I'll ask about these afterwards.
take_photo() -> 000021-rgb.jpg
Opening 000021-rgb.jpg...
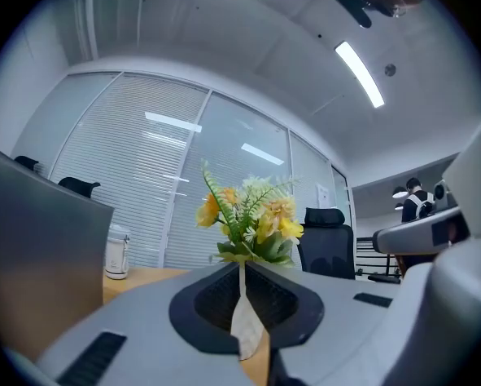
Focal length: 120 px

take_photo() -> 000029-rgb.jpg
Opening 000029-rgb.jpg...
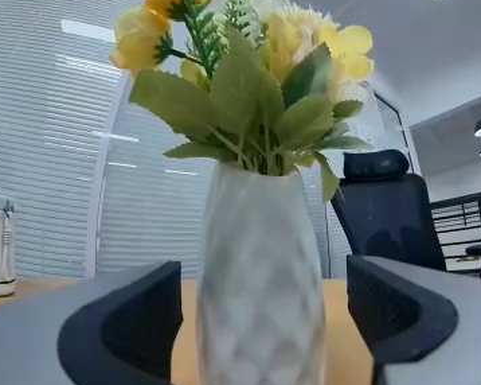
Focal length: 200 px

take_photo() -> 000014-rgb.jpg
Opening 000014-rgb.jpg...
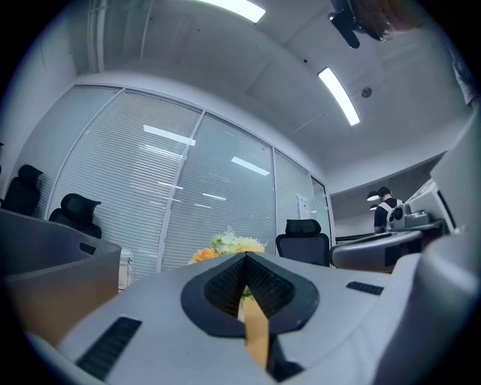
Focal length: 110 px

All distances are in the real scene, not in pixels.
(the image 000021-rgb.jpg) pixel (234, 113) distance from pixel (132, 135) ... 95 centimeters.
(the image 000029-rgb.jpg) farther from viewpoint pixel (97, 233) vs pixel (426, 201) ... Pixel (426, 201).
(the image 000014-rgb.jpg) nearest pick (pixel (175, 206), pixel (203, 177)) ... Pixel (175, 206).
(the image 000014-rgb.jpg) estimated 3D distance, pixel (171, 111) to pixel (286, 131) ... 206 centimeters.
